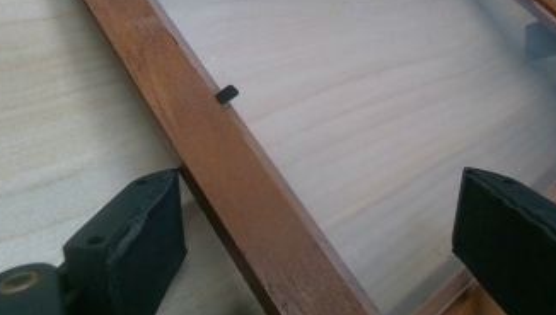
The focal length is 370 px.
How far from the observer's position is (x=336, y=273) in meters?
0.079

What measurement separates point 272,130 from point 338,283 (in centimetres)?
7.8

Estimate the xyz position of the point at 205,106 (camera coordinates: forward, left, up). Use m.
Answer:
(0.092, 0.018, 0.013)

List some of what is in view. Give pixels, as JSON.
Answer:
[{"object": "clear pane", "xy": [362, 108]}]

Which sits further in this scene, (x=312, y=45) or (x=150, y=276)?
(x=312, y=45)

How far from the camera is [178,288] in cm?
10.8

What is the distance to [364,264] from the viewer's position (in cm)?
13.5

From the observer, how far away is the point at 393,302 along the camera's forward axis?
132 mm

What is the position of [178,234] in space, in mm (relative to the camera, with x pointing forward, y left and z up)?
(91, 24, -19)

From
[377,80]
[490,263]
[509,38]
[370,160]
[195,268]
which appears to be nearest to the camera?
[490,263]

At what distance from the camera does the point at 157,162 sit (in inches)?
4.76

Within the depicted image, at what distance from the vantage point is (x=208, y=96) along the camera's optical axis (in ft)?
0.308

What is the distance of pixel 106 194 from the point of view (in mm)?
112

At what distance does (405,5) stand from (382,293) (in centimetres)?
16.9

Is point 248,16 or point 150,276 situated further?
point 248,16

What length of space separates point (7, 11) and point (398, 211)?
15.9 cm

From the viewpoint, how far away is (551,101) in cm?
24.0
